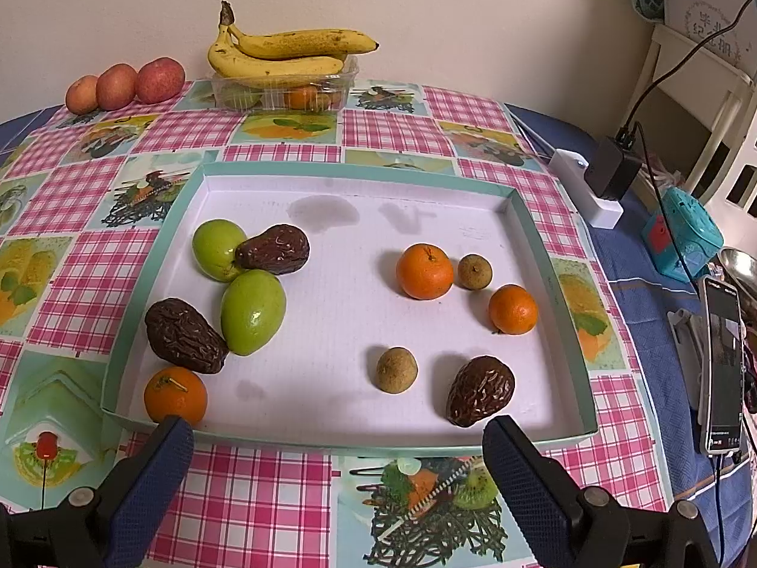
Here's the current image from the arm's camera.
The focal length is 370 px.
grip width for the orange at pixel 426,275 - 4 cm
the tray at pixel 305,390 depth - 22 cm
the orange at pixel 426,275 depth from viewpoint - 24 cm
